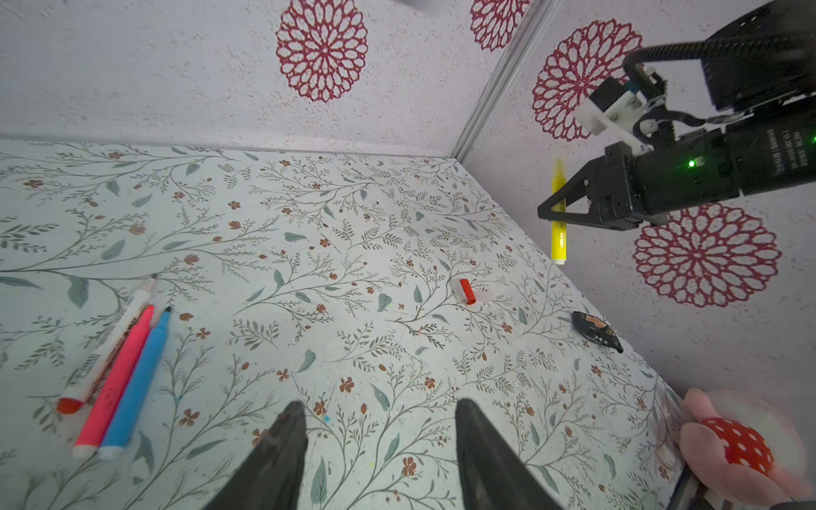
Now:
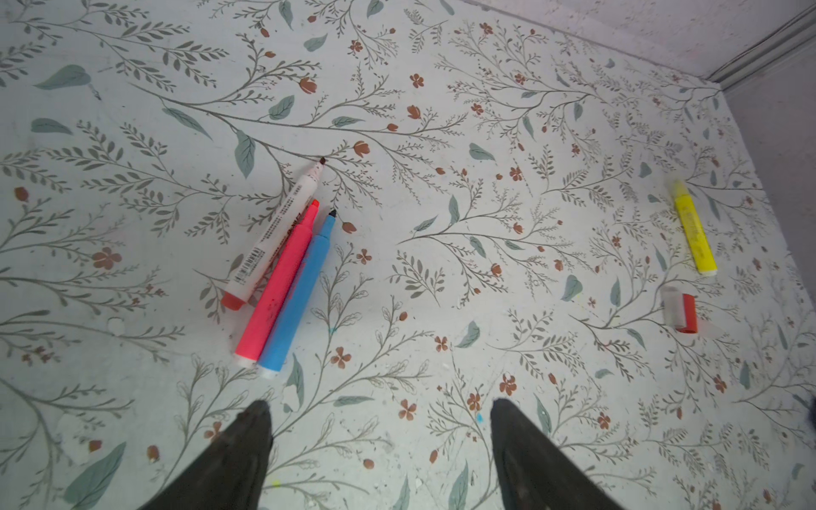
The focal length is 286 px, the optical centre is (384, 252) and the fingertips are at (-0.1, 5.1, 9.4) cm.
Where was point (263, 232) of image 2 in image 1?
[98, 341]
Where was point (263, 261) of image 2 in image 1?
[99, 362]
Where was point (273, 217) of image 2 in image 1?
[108, 329]
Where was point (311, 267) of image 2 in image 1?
[151, 355]
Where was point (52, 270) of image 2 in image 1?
out of view
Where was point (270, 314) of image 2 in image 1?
[110, 401]
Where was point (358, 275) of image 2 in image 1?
[199, 348]
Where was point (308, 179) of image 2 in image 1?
[140, 291]
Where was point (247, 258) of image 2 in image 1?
[82, 365]
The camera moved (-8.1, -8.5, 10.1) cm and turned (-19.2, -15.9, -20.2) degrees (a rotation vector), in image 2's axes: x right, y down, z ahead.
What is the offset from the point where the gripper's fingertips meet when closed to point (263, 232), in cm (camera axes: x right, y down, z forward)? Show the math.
Same point in image 1: (98, 341)
Lens distortion: small, but non-square pixels can throw off triangulation
Depth: about 20.7 cm
Right of the camera = (x - centre x) * depth / focal length = (263 - 384) * 20.7 / 286 = -8.8 cm
Down from the camera = (y - centre y) * depth / focal length = (232 - 252) * 20.7 / 286 = -1.4 cm
Offset = (right, down, depth) - fingertips = (-8.8, -1.4, 20.7) - (-0.1, 5.1, 9.4) = (-8.7, -6.5, 11.3) cm
Would the fingertips close on that exact spot? no
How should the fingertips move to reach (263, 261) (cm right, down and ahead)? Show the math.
Same point in image 1: (99, 362)
Lens distortion: small, but non-square pixels can throw off triangulation
Depth: about 20.0 cm
Right of the camera = (x - centre x) * depth / focal length = (263 - 384) * 20.0 / 286 = -8.5 cm
Down from the camera = (y - centre y) * depth / focal length = (261 - 252) * 20.0 / 286 = 0.6 cm
Offset = (right, down, depth) - fingertips = (-8.5, 0.6, 20.0) - (-0.1, 5.1, 9.4) = (-8.4, -4.5, 10.6) cm
Would the fingertips close on that exact spot? no
